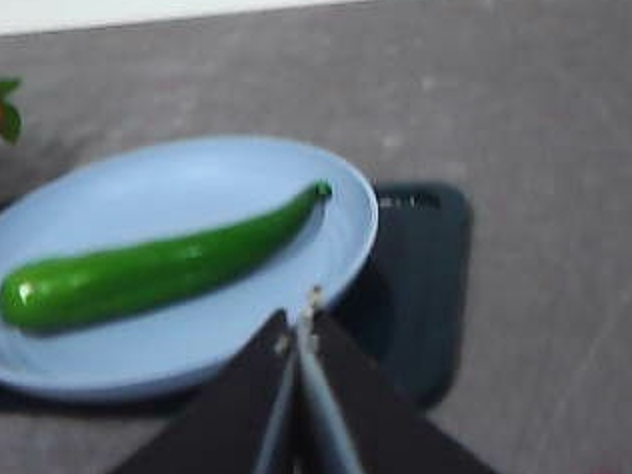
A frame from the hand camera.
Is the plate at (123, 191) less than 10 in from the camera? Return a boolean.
false
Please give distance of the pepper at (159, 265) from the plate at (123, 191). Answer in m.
About 0.101 m apart.
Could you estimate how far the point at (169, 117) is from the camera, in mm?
603 mm, roughly.
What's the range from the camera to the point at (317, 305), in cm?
38.0 cm, roughly.
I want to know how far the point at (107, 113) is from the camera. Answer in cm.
62.3 cm from the camera.
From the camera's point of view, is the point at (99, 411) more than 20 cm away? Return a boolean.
true
